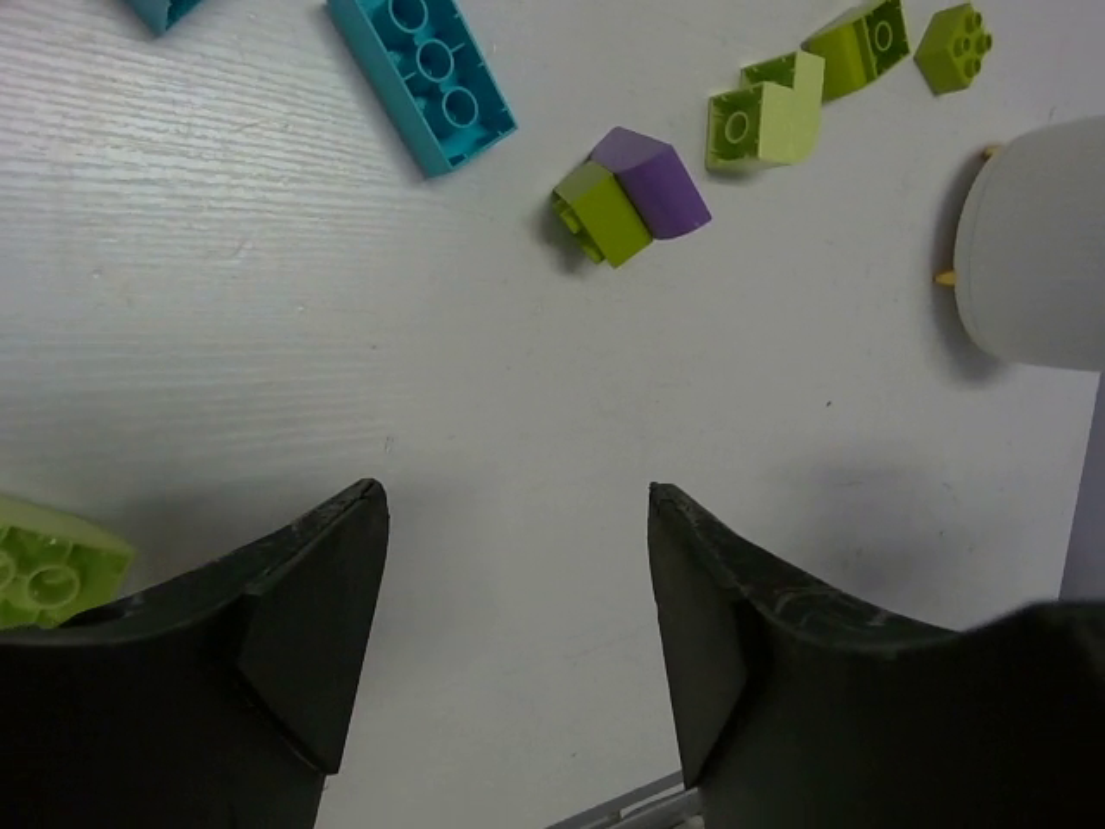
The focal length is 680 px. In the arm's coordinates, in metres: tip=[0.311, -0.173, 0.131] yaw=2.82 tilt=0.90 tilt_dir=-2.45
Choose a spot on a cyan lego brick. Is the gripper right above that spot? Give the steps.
Cyan lego brick: pixel (411, 47)
Spot straight below the gripper: (346, 423)
Offset right in the image ≈ 0.018 m
Offset up in the image ≈ 0.125 m
Image right, in the arm's axes = (cos(yaw), sin(yaw)) = (cos(2.82), sin(2.82)) = (-0.949, 0.316)
Image up, in the arm's axes = (-sin(yaw), cos(yaw)) = (-0.316, -0.949)
Move = offset right × image right + offset up × image up = 0.018 × (-0.949, 0.316) + 0.125 × (-0.316, -0.949) = (-0.057, -0.113) m
Goal = tip + move = (0.311, -0.173) + (-0.057, -0.113) = (0.254, -0.286) m
Length of the move = √((-0.057)² + (-0.113)²) = 0.127 m
Lined up (within 0.02 m)? 0.127 ≥ 0.02, so no
